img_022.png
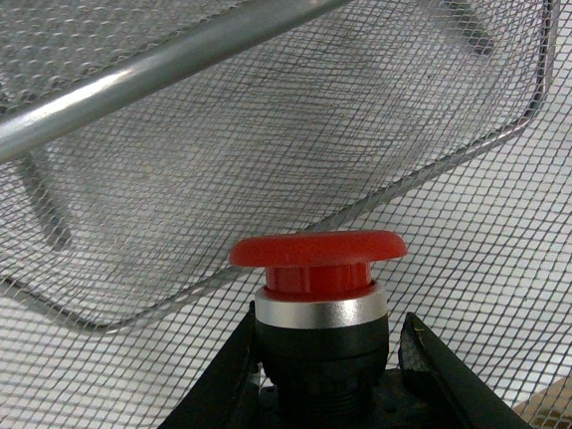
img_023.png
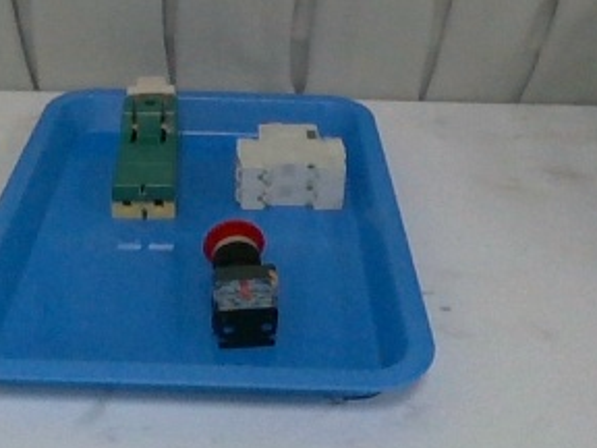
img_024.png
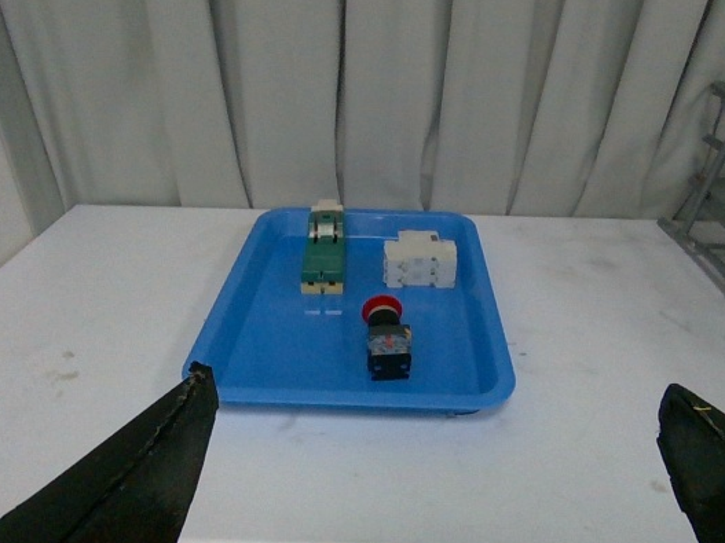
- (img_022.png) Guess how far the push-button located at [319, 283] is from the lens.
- 8.0 centimetres from the camera.
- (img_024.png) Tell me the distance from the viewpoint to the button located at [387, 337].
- It's about 46.7 centimetres away.
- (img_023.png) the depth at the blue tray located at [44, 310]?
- I'd say 49.1 centimetres.
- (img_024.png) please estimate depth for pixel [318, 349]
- 50.3 centimetres from the camera.
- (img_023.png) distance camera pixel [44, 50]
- The camera is 69.2 centimetres from pixel [44, 50].
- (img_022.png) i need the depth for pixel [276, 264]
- 7.7 centimetres, roughly.
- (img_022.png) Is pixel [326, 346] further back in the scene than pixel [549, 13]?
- no
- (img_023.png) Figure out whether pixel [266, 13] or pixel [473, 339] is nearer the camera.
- Pretty sure it's pixel [473, 339].
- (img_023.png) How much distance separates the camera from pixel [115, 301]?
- Depth: 50.1 centimetres.
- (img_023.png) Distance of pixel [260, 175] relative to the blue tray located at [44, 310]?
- They're about 17.4 centimetres apart.
